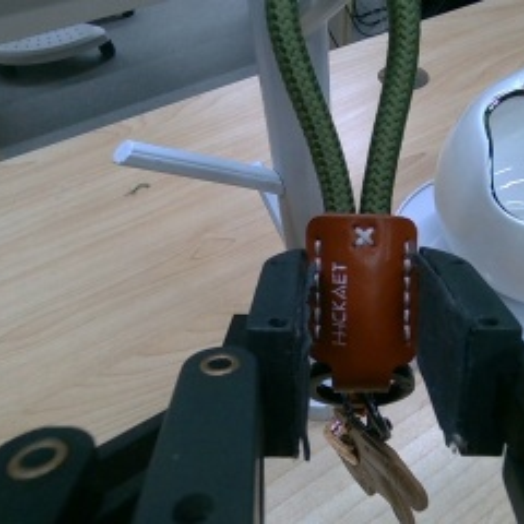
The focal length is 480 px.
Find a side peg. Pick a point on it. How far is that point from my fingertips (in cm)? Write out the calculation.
Where the fingertips would meet: pixel (355, 293), depth ≈ 11.4 cm
Side peg: pixel (195, 167), depth ≈ 13.6 cm
Ahead = object depth - fingertip depth = 13.6 - 11.4 = 2.2 cm
Right of the fingertips ≈ -4.4 cm
Down from the fingertips ≈ -3.5 cm
Total distance = √(ahead² + right² + down²) = √(2.2² + (-4.4)² + (-3.5)²) = 6.0 cm
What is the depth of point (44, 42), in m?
1.582
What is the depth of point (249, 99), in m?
0.439
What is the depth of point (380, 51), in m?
0.492
